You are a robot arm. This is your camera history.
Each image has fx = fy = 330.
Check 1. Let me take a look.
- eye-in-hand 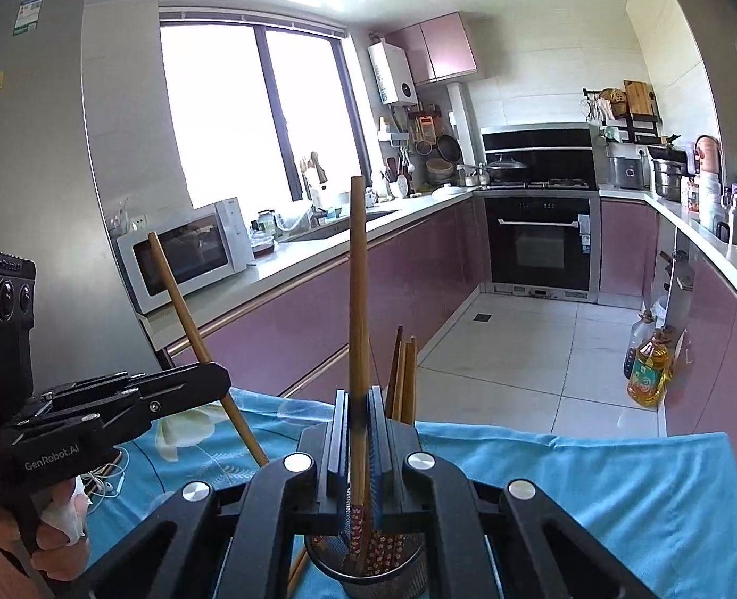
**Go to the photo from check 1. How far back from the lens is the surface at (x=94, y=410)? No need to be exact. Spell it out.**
nine centimetres

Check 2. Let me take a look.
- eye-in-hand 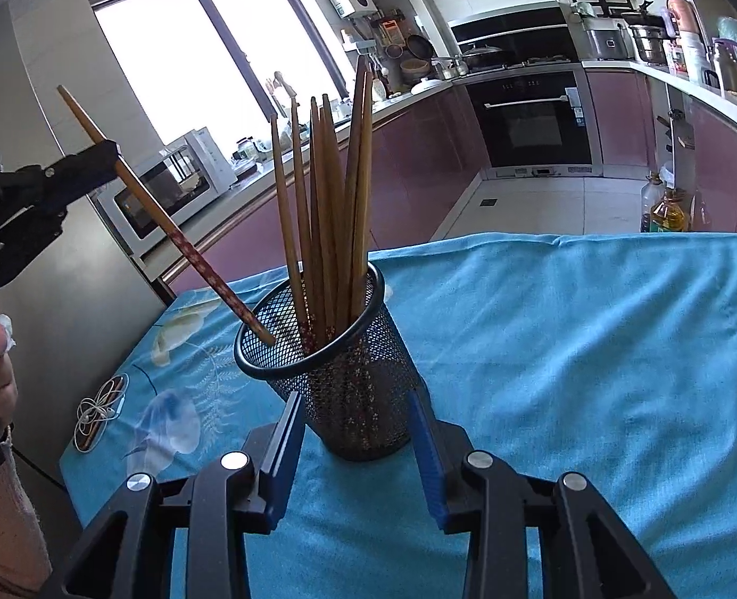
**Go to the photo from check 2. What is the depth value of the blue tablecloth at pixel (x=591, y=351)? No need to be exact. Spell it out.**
eighteen centimetres

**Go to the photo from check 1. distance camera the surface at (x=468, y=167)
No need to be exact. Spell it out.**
two hundred forty-one centimetres

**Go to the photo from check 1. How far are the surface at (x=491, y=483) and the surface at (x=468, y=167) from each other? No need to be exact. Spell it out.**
two hundred fifty-six centimetres

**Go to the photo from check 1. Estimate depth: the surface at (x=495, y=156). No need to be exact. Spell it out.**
two hundred thirty centimetres

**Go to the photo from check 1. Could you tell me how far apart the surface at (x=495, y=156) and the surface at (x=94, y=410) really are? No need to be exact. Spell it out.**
two hundred seventy-four centimetres

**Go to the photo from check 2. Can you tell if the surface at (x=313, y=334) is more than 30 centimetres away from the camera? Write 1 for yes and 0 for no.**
0

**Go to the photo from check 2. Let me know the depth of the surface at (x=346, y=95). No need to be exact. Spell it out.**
two hundred four centimetres

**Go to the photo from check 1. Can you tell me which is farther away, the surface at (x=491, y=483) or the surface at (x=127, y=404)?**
the surface at (x=491, y=483)

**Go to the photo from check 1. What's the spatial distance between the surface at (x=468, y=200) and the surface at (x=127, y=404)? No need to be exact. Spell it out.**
two hundred twenty-eight centimetres

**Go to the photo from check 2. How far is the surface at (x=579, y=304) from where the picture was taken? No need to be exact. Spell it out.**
twenty-one centimetres

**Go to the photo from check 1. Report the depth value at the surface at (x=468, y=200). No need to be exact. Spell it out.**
two hundred twelve centimetres

